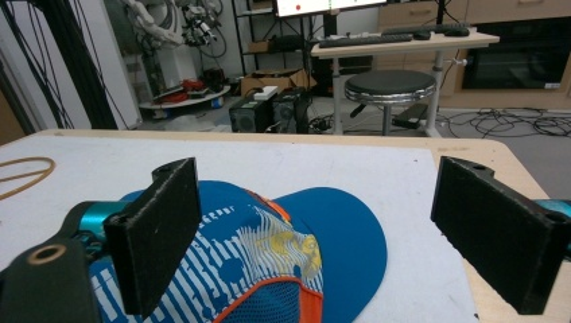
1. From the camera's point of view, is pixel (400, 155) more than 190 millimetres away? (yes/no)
Yes
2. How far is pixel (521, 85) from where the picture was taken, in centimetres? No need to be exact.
222 centimetres
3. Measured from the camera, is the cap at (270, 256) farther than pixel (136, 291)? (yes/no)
Yes
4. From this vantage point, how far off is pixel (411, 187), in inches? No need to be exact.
13 inches
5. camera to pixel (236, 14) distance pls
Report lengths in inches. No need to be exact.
117 inches
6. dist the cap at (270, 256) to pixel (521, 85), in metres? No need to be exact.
2.82 metres
